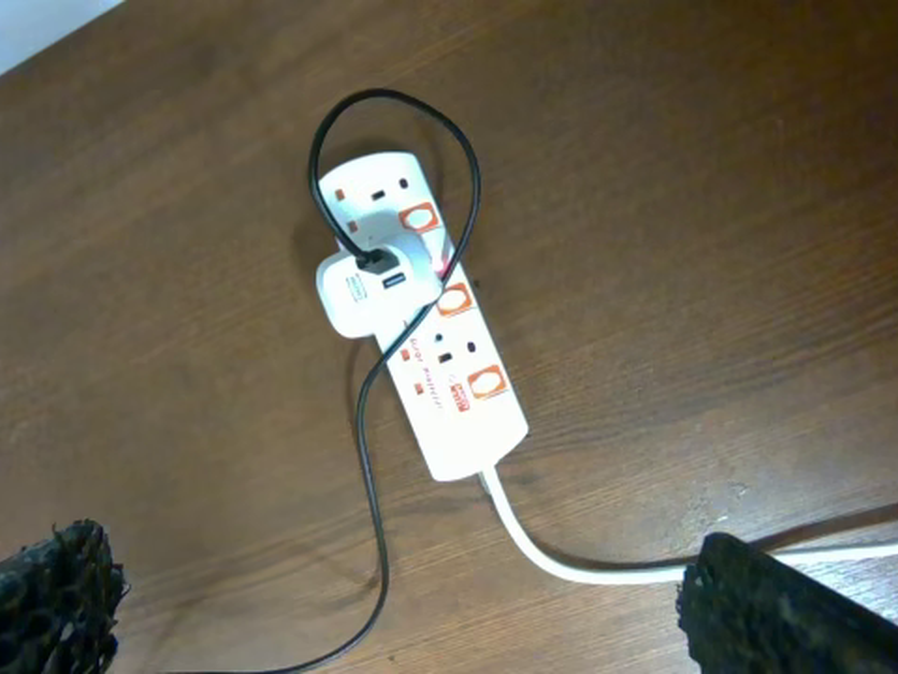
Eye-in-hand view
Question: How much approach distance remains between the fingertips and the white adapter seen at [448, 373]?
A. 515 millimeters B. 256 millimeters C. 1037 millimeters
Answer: B. 256 millimeters

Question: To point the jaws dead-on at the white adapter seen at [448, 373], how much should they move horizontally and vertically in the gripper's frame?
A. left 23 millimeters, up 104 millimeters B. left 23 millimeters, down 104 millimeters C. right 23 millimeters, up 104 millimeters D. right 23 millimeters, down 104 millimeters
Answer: D. right 23 millimeters, down 104 millimeters

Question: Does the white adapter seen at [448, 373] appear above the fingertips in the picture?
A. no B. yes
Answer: B. yes

